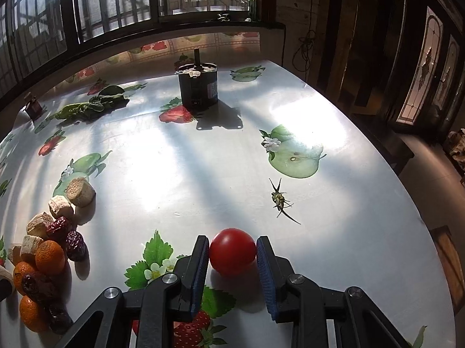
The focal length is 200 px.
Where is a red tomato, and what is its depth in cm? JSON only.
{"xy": [233, 248], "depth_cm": 11.4}
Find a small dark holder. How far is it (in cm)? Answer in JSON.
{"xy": [199, 85], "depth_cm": 24.2}
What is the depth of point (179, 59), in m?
0.425
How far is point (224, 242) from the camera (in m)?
0.116
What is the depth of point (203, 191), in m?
0.171
